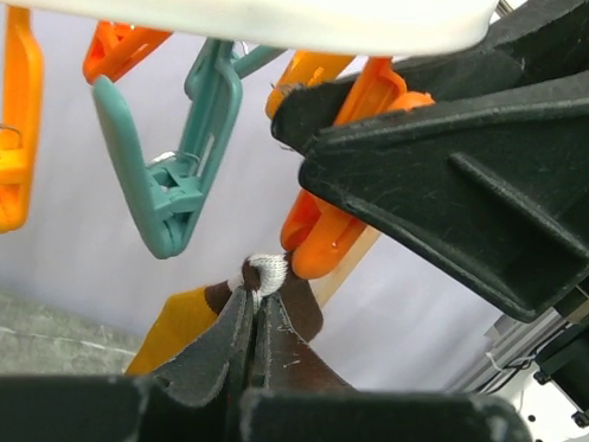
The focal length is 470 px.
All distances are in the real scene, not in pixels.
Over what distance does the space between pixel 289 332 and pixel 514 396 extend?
0.435 m

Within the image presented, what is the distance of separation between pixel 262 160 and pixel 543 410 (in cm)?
39.5

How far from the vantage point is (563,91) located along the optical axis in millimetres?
104

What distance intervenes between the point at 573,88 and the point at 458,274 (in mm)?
49

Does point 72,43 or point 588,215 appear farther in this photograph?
point 72,43

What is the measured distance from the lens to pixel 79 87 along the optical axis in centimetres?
50.3

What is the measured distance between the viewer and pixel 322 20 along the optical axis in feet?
0.304

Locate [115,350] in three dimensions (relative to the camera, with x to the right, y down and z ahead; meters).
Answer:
(-0.243, 0.175, 0.613)

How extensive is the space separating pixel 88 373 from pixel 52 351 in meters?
0.053

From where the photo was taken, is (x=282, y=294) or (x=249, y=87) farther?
(x=249, y=87)

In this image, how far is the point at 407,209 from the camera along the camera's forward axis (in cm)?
11.1

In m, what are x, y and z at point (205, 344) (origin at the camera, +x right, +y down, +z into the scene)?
(-0.019, 0.026, 0.095)

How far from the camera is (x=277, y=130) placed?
0.403 feet

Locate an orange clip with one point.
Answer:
(322, 235)

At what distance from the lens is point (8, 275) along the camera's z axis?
0.606 meters

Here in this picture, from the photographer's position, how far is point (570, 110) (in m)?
0.102

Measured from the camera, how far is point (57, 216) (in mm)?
579
